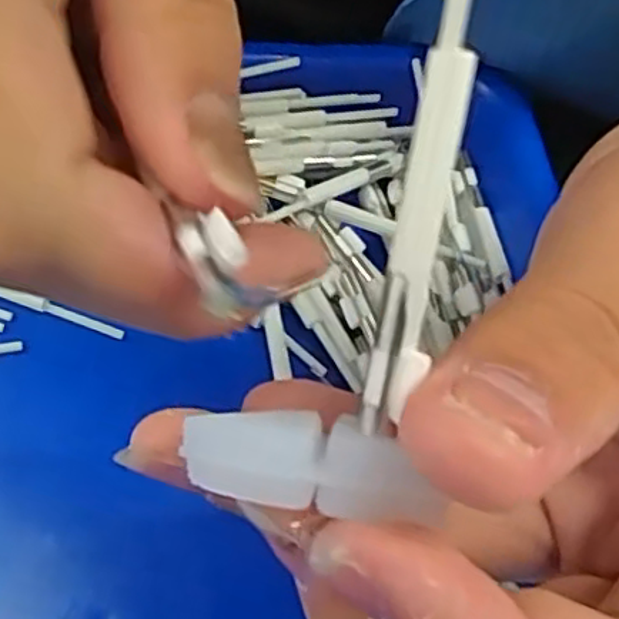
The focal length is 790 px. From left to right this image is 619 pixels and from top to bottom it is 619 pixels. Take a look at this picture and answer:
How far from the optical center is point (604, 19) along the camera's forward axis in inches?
8.83

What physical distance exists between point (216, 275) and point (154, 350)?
0.387 feet

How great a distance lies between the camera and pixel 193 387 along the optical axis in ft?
0.665

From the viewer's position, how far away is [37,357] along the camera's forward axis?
0.669 ft

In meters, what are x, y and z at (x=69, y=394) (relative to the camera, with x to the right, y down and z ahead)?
(-0.064, 0.023, 0.202)

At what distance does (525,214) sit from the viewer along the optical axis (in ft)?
0.766

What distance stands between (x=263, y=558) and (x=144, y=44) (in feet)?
0.393

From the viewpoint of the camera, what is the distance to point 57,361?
0.671 feet

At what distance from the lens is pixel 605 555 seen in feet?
0.420

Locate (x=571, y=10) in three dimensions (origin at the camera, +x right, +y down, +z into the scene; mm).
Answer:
(67, -78, 225)

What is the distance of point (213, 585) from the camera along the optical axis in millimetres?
179

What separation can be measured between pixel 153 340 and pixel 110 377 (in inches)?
0.59

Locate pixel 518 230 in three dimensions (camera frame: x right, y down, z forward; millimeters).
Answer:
(57, -21, 233)

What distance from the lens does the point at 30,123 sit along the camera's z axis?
0.299 feet

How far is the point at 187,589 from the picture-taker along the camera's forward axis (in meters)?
0.179
